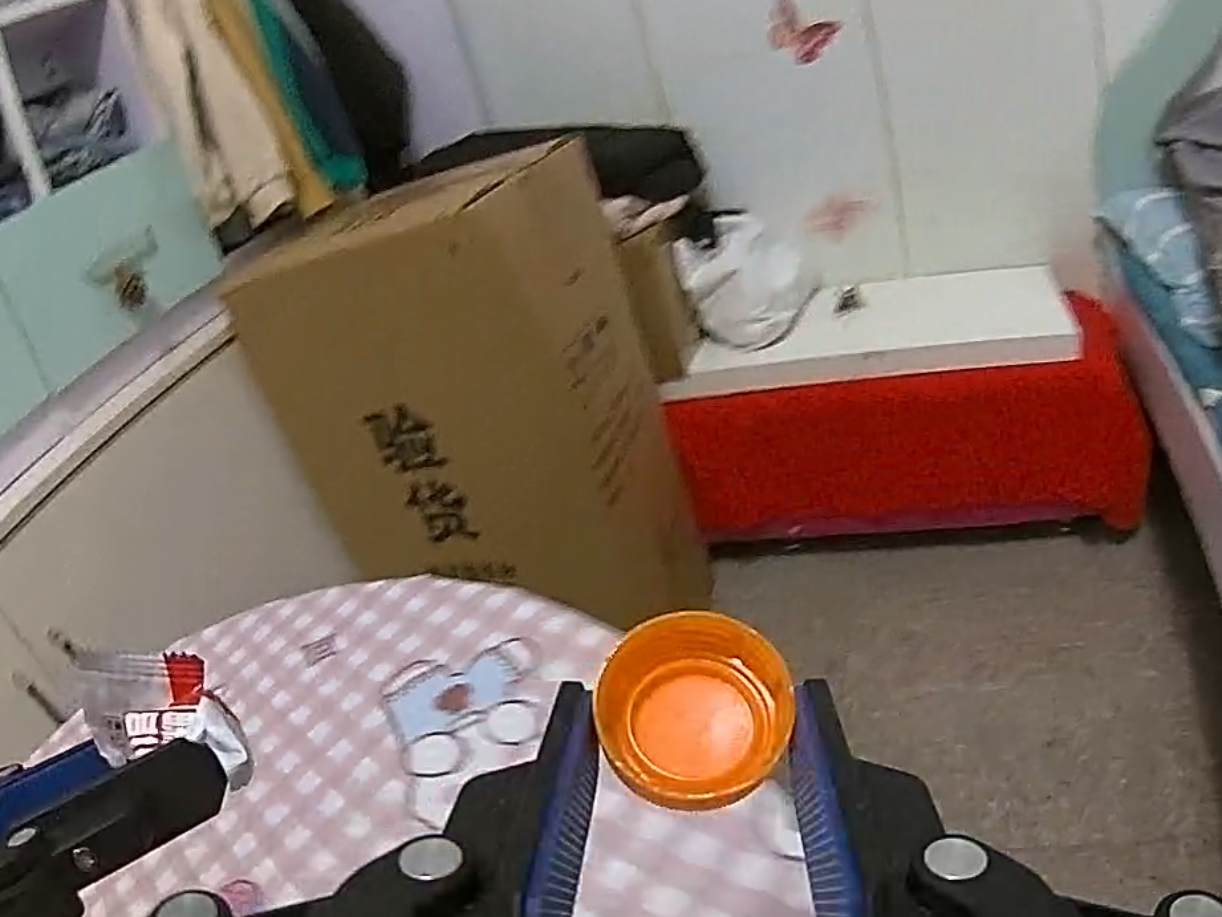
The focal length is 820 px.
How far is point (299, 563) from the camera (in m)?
1.117
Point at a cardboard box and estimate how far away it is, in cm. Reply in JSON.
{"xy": [441, 344], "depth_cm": 92.9}
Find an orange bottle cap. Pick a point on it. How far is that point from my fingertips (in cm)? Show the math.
Where the fingertips would meet: at (702, 726), depth: about 12.9 cm
Orange bottle cap: at (691, 698), depth: about 12.7 cm
Forward = object depth - fingertip depth = 12.7 - 12.9 = -0.2 cm
Right of the fingertips: about -0.2 cm
Down from the fingertips: about -0.5 cm
Distance = sqrt(forward^2 + right^2 + down^2) = sqrt((-0.2)^2 + (-0.2)^2 + (-0.5)^2) = 0.6 cm
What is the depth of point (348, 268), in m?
0.878
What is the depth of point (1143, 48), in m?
1.092
